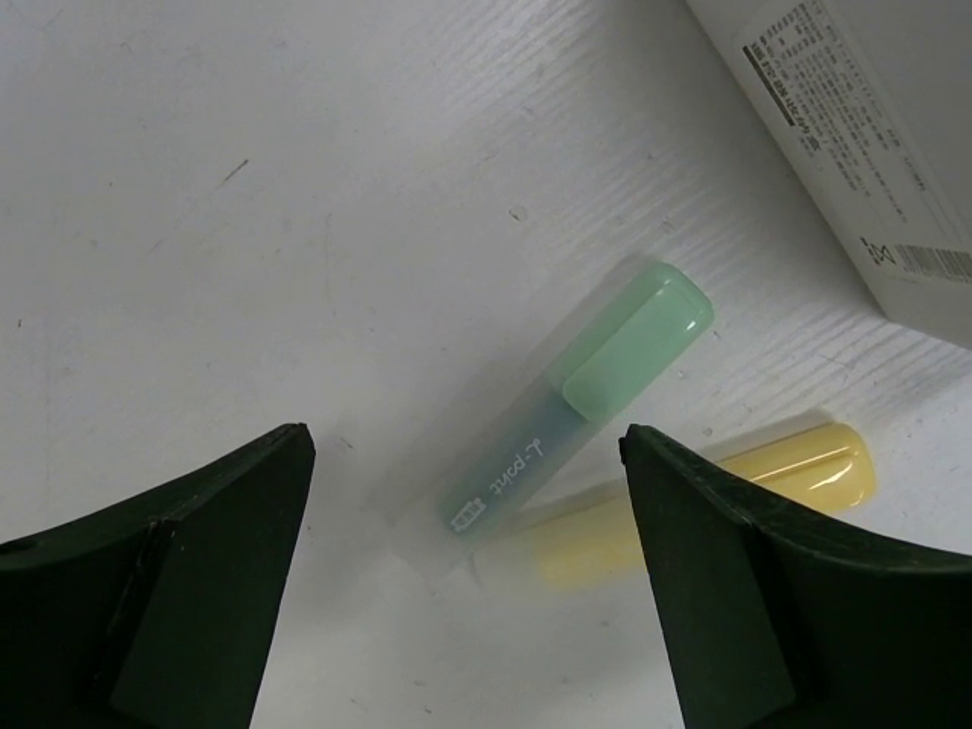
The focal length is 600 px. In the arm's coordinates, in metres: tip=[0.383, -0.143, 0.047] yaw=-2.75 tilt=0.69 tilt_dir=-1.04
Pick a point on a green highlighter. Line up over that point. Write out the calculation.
Green highlighter: pixel (659, 312)
Going straight down, the gripper lands at: (483, 405)
Gap right in the image ≈ 0.049 m
Gap up in the image ≈ 0.030 m
Image right, in the arm's axes = (cos(yaw), sin(yaw)) = (cos(-2.75), sin(-2.75)) = (-0.924, -0.382)
Image up, in the arm's axes = (-sin(yaw), cos(yaw)) = (0.382, -0.924)
Move = gap right · image right + gap up · image up = 0.049 · (-0.924, -0.382) + 0.030 · (0.382, -0.924) = (-0.034, -0.046) m
Goal = tip + move = (0.383, -0.143) + (-0.034, -0.046) = (0.349, -0.189) m
Distance to move = √((-0.034)² + (-0.046)²) = 0.057 m
Lined up before the move (within 0.02 m)? 0.057 ≥ 0.02, so no
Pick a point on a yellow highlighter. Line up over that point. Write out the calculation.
Yellow highlighter: pixel (822, 467)
Going straight down, the gripper lands at: (483, 405)
Gap right in the image ≈ 0.096 m
Gap up in the image ≈ -0.012 m
Image right, in the arm's axes = (cos(yaw), sin(yaw)) = (cos(-2.75), sin(-2.75)) = (-0.924, -0.382)
Image up, in the arm's axes = (-sin(yaw), cos(yaw)) = (0.382, -0.924)
Move = gap right · image right + gap up · image up = 0.096 · (-0.924, -0.382) + (-0.012) · (0.382, -0.924) = (-0.093, -0.026) m
Goal = tip + move = (0.383, -0.143) + (-0.093, -0.026) = (0.290, -0.169) m
Distance to move = √((-0.093)² + (-0.026)²) = 0.097 m
Lined up before the move (within 0.02 m)? 0.097 ≥ 0.02, so no
